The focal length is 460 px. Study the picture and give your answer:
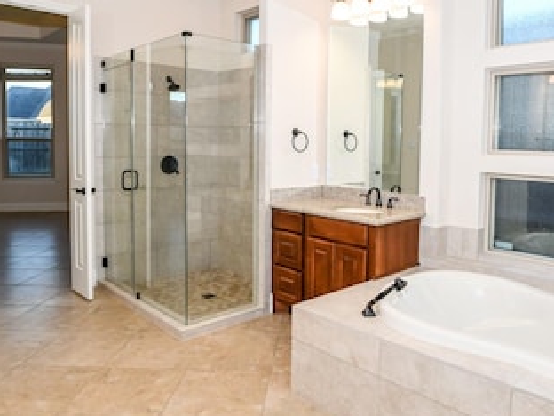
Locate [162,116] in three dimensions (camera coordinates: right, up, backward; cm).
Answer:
(-88, 74, -377)

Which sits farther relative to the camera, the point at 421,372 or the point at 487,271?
the point at 487,271

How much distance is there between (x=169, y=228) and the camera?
153 inches

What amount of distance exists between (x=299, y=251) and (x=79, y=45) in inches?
93.8

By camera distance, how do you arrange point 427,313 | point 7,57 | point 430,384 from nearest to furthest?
point 430,384, point 427,313, point 7,57

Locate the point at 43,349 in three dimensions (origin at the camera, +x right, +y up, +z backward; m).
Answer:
(-1.39, -0.84, -3.11)

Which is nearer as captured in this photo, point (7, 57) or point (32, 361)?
point (32, 361)

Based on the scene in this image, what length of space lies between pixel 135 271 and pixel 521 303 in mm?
2920

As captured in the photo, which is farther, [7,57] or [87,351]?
[7,57]

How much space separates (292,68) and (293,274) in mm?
1545

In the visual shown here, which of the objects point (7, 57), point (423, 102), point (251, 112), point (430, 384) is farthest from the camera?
point (7, 57)

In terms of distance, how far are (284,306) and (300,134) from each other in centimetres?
131

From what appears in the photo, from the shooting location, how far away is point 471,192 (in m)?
2.95

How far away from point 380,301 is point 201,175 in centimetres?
203

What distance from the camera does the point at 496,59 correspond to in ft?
9.02

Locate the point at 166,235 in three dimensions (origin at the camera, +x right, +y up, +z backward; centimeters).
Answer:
(-86, -20, -393)

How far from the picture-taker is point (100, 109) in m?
4.07

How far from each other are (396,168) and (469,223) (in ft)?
2.15

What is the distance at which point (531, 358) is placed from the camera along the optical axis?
1.65 meters

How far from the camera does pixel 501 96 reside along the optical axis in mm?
2822

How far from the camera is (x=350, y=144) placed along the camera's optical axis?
143 inches

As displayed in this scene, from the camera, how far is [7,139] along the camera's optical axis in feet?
28.2

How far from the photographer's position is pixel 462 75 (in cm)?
291
